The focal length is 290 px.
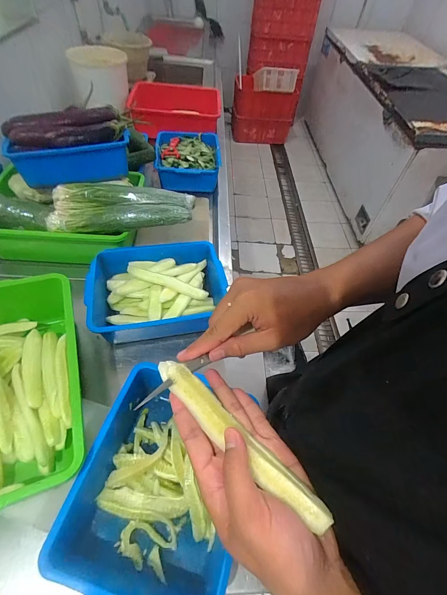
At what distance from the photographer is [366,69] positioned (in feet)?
7.065

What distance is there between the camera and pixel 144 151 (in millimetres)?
947

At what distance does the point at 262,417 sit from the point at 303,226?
2345mm

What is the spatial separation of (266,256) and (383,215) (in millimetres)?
834

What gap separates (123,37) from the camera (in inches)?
61.09

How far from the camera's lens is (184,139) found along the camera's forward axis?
1099mm

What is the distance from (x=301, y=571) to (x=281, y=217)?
2436 millimetres

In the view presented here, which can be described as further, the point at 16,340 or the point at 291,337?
the point at 16,340

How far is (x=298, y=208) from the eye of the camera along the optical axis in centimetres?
254.9

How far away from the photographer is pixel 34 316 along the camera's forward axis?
28.74 inches

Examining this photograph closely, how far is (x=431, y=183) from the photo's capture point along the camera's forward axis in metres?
1.811

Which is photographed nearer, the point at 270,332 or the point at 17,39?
the point at 270,332

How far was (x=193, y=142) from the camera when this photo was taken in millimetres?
1092

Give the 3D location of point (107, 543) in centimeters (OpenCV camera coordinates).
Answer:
(-18.0, 38.3, 44.6)

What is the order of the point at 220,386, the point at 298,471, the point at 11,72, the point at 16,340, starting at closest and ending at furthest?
1. the point at 298,471
2. the point at 220,386
3. the point at 16,340
4. the point at 11,72

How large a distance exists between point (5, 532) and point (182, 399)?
448 mm

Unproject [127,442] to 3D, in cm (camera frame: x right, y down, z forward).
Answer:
(-17.2, 26.1, 51.4)

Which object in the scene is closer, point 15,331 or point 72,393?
point 72,393

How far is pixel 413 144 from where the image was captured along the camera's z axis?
1542 mm

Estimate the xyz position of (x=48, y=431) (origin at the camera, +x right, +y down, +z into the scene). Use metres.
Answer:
(-0.301, 0.230, 0.492)

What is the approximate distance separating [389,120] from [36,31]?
195.4cm

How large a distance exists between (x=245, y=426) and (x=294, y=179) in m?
2.801

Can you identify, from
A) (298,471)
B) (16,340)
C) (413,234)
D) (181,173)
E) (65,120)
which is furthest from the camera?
(181,173)
